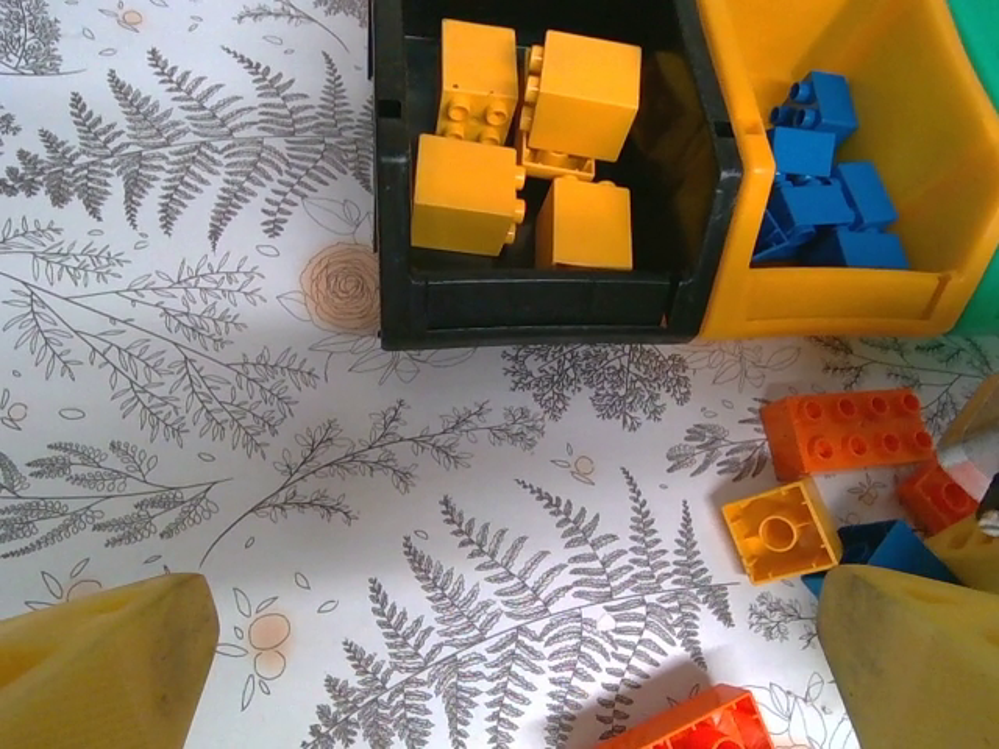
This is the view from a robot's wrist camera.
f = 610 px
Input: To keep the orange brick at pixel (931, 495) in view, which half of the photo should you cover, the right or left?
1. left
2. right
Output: 1
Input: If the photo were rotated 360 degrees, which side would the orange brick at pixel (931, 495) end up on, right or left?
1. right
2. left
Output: 1
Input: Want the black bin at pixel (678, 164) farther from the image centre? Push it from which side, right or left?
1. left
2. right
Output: 1
